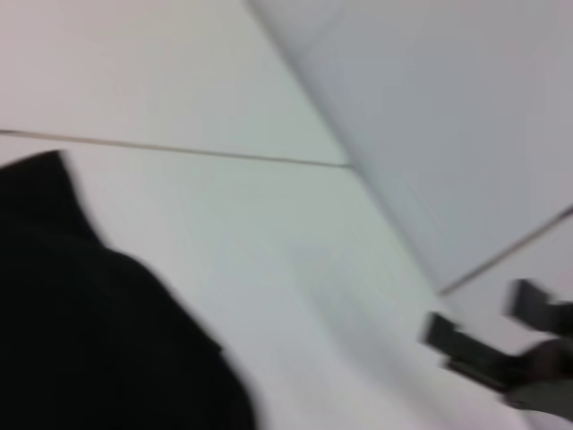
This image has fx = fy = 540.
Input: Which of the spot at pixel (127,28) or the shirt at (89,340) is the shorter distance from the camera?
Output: The shirt at (89,340)
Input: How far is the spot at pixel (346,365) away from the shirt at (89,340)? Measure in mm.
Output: 219 millimeters
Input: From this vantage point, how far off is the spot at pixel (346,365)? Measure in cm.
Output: 42.4 centimeters
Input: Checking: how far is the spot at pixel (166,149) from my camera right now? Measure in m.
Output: 0.429 meters
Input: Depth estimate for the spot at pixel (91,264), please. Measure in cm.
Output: 29.7 centimeters
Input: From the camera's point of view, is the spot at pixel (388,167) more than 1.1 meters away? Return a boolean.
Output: False
